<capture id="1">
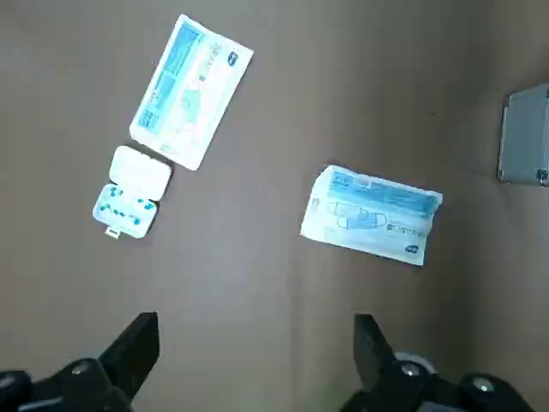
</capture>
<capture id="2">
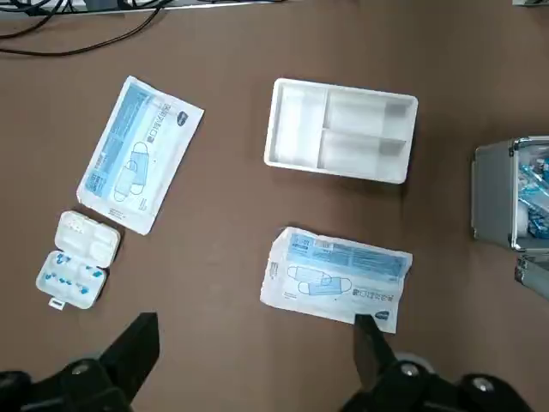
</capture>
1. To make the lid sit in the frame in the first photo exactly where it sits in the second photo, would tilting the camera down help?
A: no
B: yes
A
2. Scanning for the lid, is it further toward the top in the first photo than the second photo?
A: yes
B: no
A
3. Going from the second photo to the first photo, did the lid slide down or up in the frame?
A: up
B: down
A
